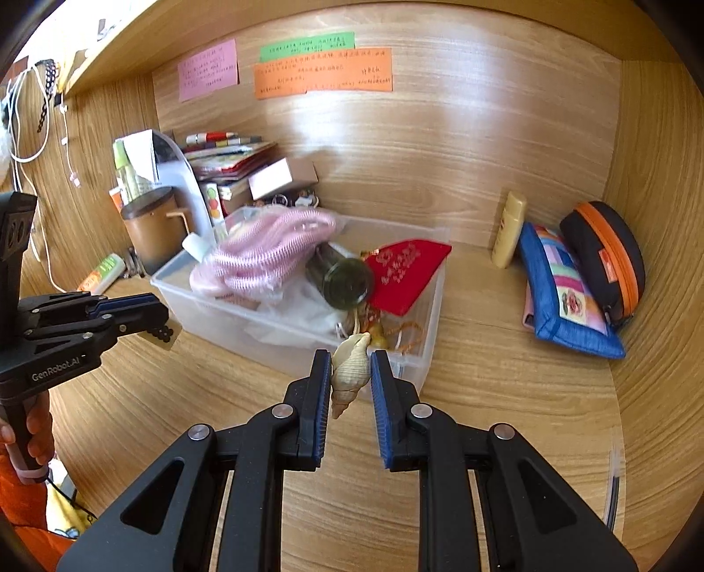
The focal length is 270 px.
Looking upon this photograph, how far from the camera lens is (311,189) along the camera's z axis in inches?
15.25

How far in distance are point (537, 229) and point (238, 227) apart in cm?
35.0

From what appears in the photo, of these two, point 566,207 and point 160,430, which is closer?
point 160,430

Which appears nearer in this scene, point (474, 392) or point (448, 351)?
point (474, 392)

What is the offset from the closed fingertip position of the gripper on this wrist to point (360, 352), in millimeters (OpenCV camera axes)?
(5, -10, -11)

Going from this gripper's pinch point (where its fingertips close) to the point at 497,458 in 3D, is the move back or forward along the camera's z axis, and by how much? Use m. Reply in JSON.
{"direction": "back", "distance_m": 0.076}

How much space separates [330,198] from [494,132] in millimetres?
257

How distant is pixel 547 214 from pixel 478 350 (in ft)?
0.77

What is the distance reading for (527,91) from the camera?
0.21m

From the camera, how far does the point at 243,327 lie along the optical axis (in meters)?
0.19

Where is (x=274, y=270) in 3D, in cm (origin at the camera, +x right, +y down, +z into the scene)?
(-5.1, -1.5, 18.4)

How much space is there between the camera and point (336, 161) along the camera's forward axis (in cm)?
36.0

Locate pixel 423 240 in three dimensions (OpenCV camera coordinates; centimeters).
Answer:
(6.6, -4.4, 22.5)

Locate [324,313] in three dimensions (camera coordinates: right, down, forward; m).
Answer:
(-0.019, 0.017, 0.220)

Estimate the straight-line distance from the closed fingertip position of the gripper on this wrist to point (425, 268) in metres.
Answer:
0.11

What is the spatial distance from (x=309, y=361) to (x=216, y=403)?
0.10m

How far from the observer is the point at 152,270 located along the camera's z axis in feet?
1.09

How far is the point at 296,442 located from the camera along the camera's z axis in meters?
0.07

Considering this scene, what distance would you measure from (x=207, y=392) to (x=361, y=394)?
0.448 feet

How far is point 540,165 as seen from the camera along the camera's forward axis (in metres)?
0.26

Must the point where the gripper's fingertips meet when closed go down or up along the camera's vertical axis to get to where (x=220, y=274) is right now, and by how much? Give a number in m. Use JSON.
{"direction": "up", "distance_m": 0.050}

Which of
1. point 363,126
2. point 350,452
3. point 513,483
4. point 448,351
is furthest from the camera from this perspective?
point 363,126

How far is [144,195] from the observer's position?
30.7cm

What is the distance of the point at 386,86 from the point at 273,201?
21.7cm

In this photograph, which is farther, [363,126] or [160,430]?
[363,126]

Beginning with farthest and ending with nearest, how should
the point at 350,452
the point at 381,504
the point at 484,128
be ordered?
the point at 484,128
the point at 350,452
the point at 381,504

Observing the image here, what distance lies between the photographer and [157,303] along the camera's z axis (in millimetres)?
153
